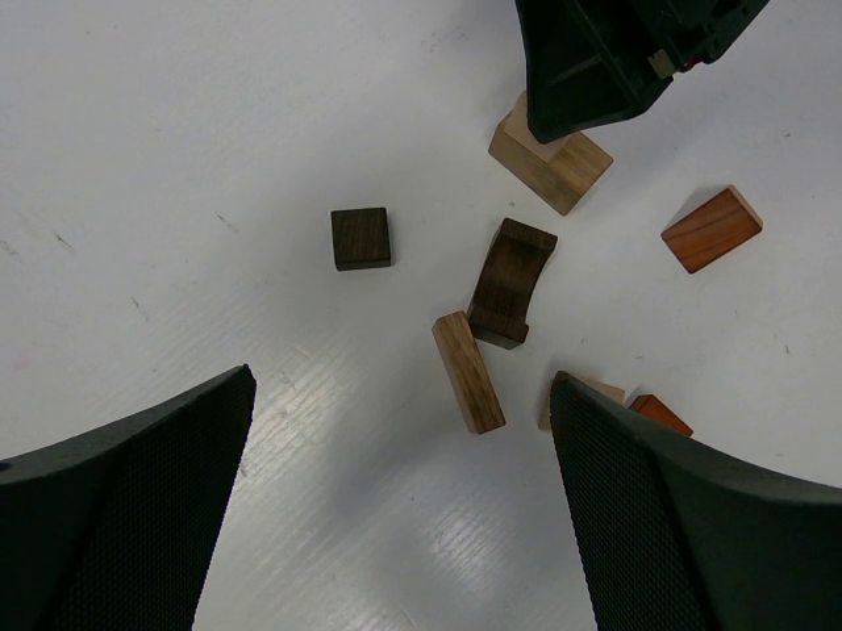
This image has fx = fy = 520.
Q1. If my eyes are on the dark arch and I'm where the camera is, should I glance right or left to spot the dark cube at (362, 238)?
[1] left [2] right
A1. 1

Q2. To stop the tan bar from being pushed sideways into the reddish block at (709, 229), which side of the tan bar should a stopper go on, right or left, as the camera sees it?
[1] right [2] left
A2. 1

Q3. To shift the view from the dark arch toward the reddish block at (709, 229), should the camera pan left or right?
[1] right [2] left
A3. 1

